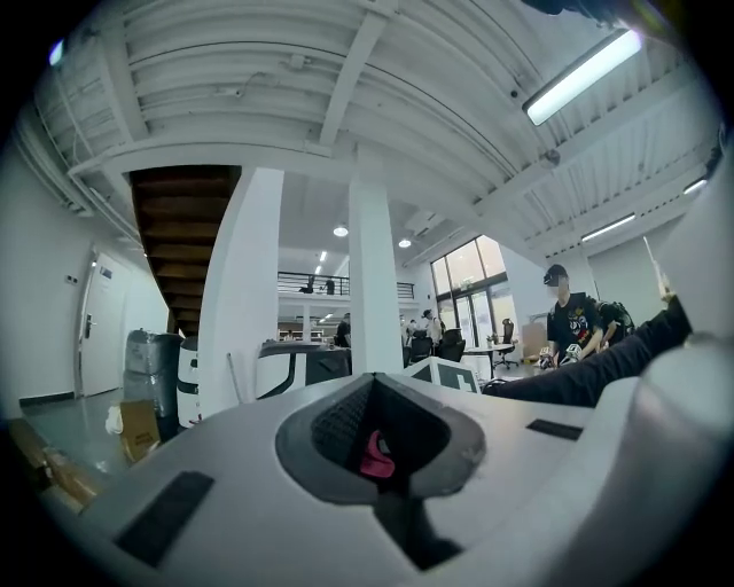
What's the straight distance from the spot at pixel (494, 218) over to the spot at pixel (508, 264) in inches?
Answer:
130.1 inches.
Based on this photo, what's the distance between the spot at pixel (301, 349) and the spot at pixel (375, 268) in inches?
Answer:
30.5 inches.
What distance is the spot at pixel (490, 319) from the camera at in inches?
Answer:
202.9 inches.
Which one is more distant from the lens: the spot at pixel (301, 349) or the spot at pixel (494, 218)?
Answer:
The spot at pixel (494, 218).
